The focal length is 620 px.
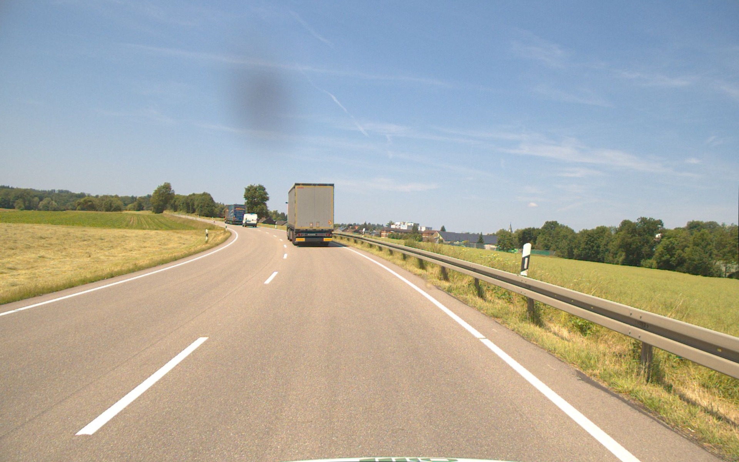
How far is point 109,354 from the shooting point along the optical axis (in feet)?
24.3

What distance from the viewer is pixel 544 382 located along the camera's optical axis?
620 centimetres

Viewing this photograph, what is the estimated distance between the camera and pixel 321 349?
7745mm

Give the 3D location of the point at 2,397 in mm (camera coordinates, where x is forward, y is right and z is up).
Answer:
(5616, -3367, -1468)

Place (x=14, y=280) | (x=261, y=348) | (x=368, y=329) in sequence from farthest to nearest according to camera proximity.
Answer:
(x=14, y=280) → (x=368, y=329) → (x=261, y=348)

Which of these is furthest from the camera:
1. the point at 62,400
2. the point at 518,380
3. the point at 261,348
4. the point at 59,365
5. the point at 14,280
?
the point at 14,280

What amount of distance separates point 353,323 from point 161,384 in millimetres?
4303

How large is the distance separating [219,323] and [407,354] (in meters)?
3.63

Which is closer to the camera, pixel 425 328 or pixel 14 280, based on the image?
pixel 425 328

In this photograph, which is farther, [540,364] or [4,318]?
[4,318]

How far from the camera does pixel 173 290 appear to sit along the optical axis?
585 inches

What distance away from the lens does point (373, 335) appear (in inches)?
343

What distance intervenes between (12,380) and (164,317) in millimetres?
4334

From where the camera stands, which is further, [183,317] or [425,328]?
[183,317]

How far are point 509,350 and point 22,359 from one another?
19.0 feet

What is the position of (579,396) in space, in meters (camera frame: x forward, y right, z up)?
(5.69, 1.87, -1.47)

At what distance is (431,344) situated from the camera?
8181 millimetres

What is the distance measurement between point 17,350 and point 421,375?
508 centimetres

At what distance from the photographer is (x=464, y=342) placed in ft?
26.7

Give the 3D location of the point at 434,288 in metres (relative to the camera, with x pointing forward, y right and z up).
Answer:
(15.23, 1.44, -1.44)

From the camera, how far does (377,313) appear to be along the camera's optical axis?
36.0 ft

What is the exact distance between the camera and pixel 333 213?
3949 cm

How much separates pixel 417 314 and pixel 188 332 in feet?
12.8
